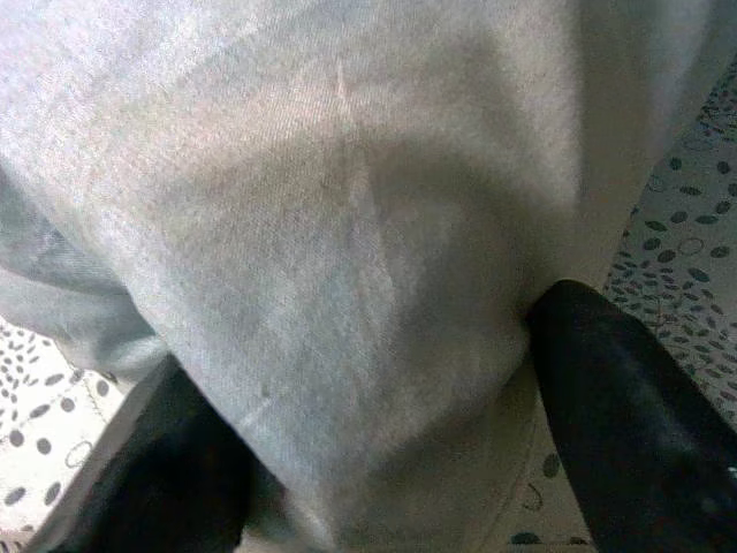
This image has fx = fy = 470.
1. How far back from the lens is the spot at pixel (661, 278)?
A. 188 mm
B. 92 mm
A
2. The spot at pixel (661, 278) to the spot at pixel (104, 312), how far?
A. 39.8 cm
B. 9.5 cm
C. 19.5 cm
C
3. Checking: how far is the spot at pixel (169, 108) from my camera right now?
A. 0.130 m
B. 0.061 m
B
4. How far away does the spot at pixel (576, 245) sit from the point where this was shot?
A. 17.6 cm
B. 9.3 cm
B
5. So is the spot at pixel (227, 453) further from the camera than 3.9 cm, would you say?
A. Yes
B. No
A
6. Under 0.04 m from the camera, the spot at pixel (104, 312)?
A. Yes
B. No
B
